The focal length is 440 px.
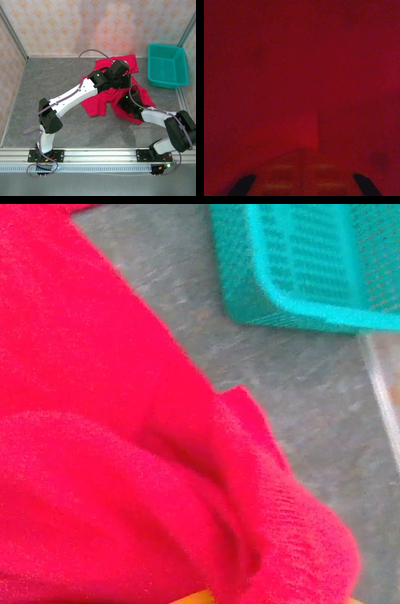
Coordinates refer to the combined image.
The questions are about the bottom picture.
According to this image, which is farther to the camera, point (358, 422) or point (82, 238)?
point (358, 422)

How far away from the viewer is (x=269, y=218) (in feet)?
1.593

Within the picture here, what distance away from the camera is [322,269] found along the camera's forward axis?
505 millimetres

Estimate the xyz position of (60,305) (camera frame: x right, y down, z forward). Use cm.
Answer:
(-10.5, -7.5, 34.8)

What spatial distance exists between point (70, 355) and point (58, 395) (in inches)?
1.32

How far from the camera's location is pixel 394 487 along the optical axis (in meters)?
0.478

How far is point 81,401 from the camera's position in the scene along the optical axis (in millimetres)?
328

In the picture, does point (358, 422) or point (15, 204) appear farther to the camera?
point (358, 422)

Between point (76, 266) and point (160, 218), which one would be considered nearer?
point (76, 266)

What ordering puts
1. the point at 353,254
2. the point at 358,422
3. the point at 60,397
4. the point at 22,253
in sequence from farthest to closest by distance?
the point at 353,254 > the point at 358,422 > the point at 22,253 > the point at 60,397

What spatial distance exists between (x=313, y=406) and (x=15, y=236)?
0.304m

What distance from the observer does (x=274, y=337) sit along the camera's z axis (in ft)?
1.475

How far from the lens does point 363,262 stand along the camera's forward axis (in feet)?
1.712

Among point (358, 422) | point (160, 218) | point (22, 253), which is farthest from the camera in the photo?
point (358, 422)

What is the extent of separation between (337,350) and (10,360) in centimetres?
33.5

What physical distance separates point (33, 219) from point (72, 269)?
4.7 centimetres

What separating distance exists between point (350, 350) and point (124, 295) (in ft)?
0.883

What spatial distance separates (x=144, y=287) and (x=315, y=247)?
0.229m

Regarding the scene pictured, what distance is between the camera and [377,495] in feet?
1.517

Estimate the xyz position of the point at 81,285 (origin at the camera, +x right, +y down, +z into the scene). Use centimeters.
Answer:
(-9.3, -9.3, 36.0)

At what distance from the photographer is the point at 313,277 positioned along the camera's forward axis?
1.623ft

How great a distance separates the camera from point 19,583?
0.229 meters

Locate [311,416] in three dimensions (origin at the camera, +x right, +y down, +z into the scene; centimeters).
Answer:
(11.7, 1.3, 44.7)
